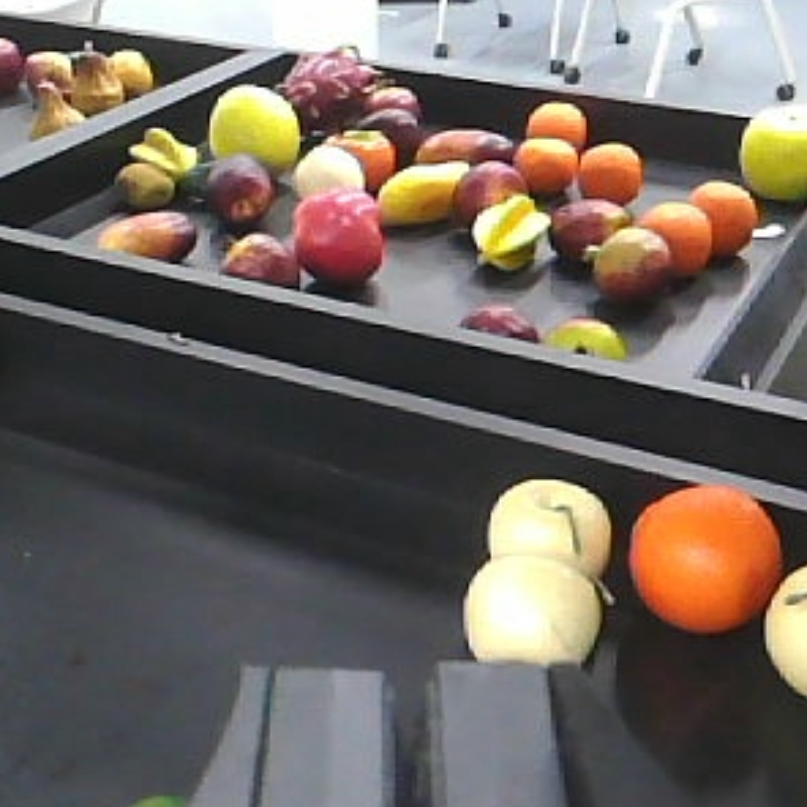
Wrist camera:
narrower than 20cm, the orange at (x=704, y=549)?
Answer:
yep
